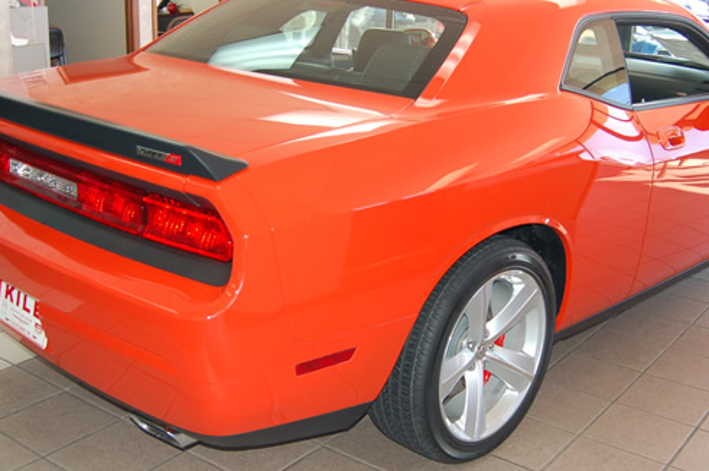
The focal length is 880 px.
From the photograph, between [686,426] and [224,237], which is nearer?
[224,237]

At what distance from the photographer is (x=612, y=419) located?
10.3 ft

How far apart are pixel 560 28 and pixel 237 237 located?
156 centimetres

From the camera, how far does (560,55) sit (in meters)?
2.92

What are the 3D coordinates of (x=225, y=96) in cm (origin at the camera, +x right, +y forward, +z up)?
(-38, 260, 41)

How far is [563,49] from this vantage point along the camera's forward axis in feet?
9.63

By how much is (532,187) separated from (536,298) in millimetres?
394

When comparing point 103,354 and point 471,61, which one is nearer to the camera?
point 103,354

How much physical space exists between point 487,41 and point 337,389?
3.92ft

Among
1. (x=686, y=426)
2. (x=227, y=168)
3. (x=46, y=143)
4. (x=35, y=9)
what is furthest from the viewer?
(x=35, y=9)

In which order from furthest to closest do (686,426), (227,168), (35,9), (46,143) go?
(35,9) > (686,426) > (46,143) > (227,168)

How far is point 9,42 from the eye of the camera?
13.5 ft

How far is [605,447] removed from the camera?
116 inches

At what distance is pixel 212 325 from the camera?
6.42 ft

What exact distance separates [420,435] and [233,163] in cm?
107

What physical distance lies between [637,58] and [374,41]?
1984 mm

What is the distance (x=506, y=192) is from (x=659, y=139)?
93cm

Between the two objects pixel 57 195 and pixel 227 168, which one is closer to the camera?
pixel 227 168

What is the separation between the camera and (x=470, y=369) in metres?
2.71

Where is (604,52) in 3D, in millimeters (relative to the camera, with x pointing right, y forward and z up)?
(897, 3125, 656)

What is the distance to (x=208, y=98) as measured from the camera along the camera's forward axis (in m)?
2.56

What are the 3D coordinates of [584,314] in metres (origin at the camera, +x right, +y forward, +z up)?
(0.83, 3.16, -0.28)

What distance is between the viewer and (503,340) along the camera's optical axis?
2.89 meters
